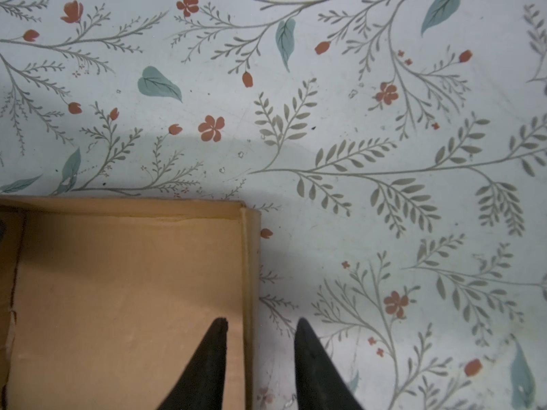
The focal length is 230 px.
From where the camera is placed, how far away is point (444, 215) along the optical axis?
0.136 meters

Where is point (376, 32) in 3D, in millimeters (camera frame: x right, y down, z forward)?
(63, -100, 144)

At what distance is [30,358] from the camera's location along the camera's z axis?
12.9 centimetres

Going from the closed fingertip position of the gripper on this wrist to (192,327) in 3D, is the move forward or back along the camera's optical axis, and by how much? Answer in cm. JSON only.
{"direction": "forward", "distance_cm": 3.5}

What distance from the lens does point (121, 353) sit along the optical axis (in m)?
0.129

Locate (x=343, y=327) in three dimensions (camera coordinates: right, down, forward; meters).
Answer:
(0.038, 0.063, 0.132)

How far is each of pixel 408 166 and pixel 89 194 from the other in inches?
7.63

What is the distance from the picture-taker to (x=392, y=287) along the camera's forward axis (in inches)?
5.25

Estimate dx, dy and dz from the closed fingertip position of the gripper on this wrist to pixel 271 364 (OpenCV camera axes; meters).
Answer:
(0.005, 0.035, 0.035)

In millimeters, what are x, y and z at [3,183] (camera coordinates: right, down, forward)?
(-176, -13, 139)

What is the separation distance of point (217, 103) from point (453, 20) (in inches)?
5.98

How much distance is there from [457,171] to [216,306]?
15.6 centimetres

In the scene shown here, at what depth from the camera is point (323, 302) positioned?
5.23 inches

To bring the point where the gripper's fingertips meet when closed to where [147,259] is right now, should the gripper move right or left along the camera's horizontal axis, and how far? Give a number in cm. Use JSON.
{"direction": "left", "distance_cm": 6.7}

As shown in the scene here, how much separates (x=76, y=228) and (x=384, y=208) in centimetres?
18.3

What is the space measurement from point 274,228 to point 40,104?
0.565 feet

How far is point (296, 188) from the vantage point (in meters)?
0.138

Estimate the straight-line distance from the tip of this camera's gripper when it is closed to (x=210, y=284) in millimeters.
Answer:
47

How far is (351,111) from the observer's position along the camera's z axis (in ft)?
0.462

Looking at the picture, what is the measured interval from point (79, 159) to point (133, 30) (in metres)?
0.088

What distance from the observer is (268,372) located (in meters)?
0.130

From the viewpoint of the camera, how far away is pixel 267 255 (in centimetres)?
13.5
